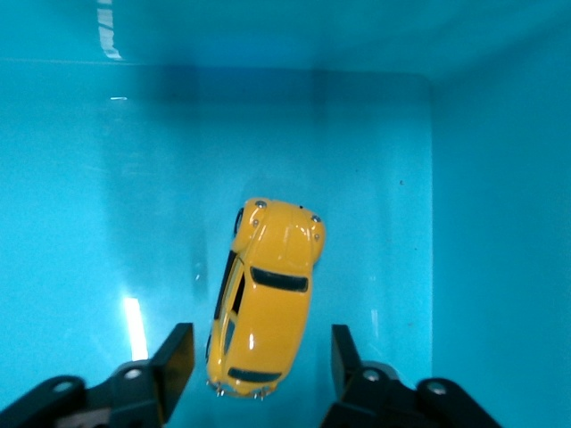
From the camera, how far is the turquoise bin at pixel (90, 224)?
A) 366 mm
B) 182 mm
B) 182 mm

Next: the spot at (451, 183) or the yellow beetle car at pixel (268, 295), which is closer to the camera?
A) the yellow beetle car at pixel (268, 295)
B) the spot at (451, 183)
A) the yellow beetle car at pixel (268, 295)

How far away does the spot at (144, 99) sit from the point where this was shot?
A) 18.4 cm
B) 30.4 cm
A) 18.4 cm

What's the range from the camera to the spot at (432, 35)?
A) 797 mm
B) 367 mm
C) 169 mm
C) 169 mm

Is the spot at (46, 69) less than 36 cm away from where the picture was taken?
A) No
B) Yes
B) Yes

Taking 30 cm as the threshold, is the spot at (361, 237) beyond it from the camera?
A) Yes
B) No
B) No

